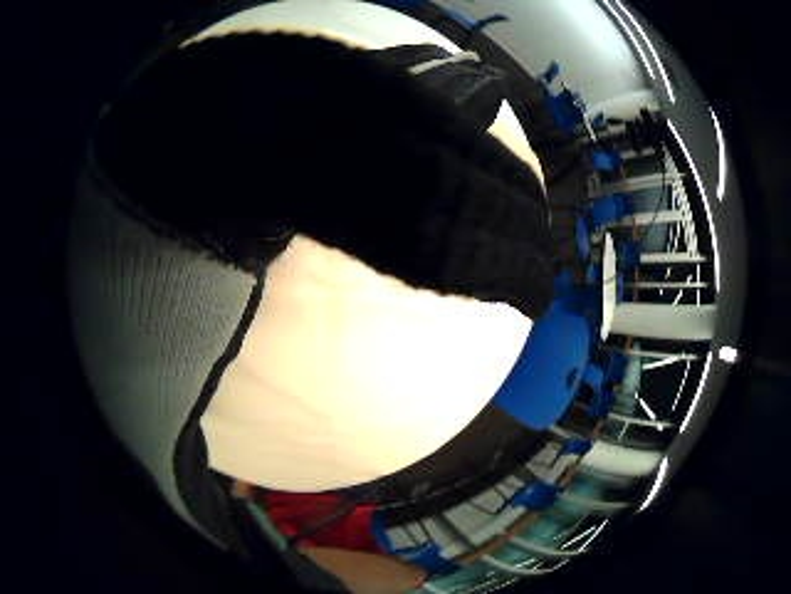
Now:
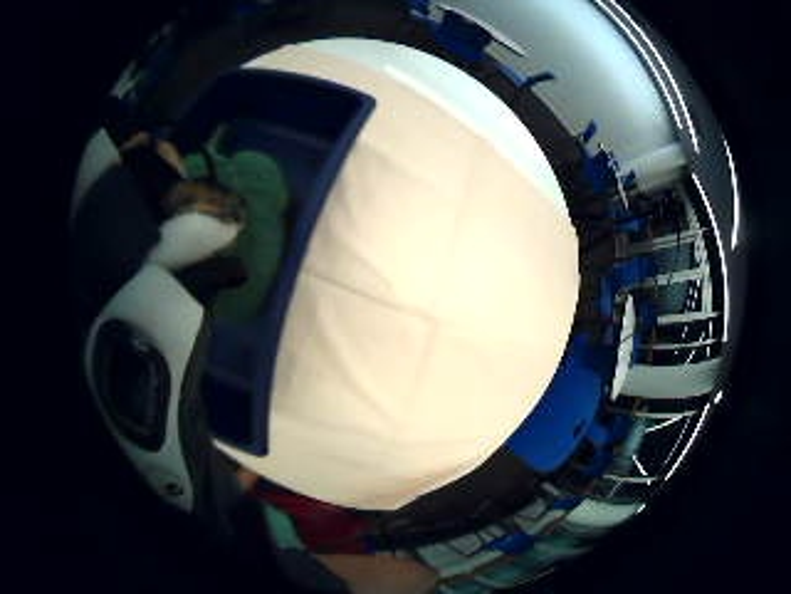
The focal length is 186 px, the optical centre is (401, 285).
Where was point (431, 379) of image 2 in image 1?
[351, 358]
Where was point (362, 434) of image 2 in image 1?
[289, 428]
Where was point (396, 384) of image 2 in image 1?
[305, 370]
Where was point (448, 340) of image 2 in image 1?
[363, 304]
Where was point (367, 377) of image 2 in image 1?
[266, 365]
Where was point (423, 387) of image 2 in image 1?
[344, 368]
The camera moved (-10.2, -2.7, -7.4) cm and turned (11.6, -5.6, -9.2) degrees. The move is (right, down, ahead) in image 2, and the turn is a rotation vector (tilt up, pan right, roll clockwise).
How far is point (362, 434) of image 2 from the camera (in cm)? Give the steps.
In image 1: (289, 428)
Lens distortion: too large to triangulate
Depth ≈ 23.1 cm
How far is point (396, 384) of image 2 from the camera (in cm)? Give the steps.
In image 1: (305, 370)
Lens distortion: too large to triangulate
Depth ≈ 25.1 cm
